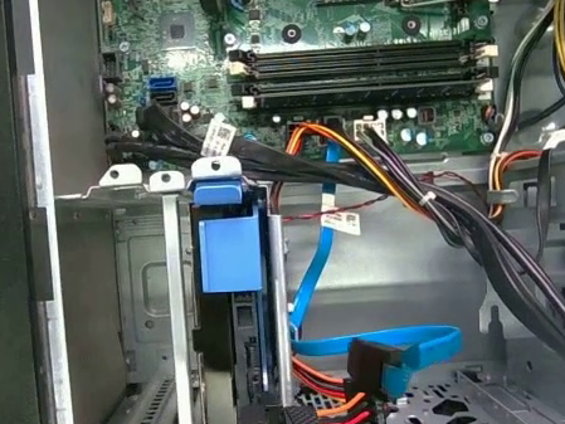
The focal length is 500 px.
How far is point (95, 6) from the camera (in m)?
0.31
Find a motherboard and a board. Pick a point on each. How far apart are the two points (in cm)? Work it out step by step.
Motherboard: pixel (262, 29), depth ≈ 31.3 cm
Board: pixel (161, 35), depth ≈ 31.3 cm
Gap across the image ≈ 6.3 cm
Depth gap = 31.3 - 31.3 = 0.0 cm
Straight-line distance = √(gap across the image² + depth gap²) = √(6.3² + 0.0²) = 6.3 cm
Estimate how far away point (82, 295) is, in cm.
25.1
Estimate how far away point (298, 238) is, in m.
0.34
